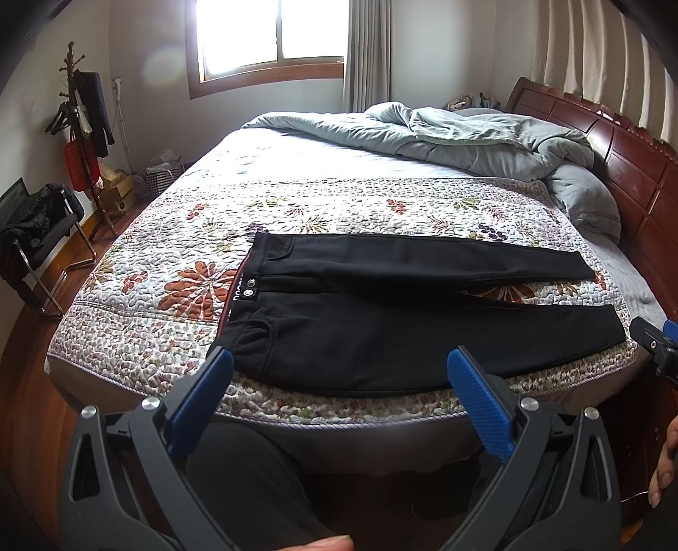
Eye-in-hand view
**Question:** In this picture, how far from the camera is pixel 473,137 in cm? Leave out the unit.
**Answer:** 87.1

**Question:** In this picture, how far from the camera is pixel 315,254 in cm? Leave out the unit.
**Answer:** 53.7

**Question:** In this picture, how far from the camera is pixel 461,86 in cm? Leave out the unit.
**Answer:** 167.0

